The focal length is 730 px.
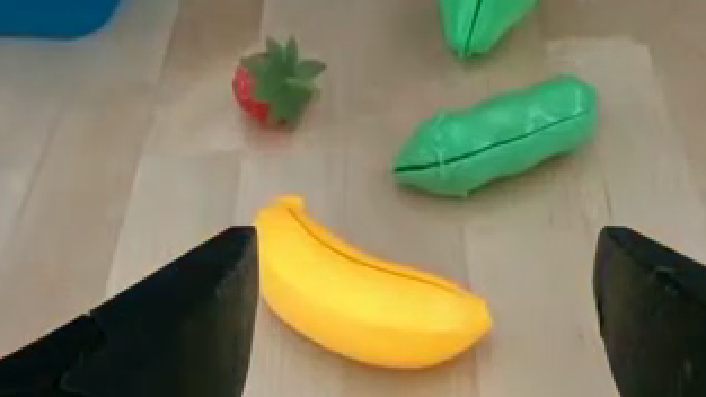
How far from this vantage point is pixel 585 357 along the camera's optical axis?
0.25m

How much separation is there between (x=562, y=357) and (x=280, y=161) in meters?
0.14

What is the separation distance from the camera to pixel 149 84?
1.164 feet

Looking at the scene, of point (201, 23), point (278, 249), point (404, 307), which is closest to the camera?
point (404, 307)

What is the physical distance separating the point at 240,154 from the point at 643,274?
250 millimetres

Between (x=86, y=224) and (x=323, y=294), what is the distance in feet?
0.40

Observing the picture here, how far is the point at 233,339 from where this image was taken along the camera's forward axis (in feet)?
0.30

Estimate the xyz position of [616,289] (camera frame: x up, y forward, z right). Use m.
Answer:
(-0.012, 0.099, 0.035)

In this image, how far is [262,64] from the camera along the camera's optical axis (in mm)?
311

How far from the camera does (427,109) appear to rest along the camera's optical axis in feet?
1.07

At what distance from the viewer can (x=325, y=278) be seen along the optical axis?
0.813 feet

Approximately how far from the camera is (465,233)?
0.943 ft

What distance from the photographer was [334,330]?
24.6 cm

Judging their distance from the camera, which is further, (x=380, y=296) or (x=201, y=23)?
(x=201, y=23)

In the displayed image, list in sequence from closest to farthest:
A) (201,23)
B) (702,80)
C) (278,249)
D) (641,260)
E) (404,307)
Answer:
1. (641,260)
2. (404,307)
3. (278,249)
4. (702,80)
5. (201,23)

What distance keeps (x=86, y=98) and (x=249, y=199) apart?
0.360ft

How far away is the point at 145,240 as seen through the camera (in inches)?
11.85

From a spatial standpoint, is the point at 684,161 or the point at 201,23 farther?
the point at 201,23

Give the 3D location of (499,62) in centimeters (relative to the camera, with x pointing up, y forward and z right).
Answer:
(6.5, 34.0, 6.9)

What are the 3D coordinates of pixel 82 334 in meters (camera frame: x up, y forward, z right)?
(-0.013, 0.071, -0.026)

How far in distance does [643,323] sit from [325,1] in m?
0.32

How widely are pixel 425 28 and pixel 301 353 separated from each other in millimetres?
177
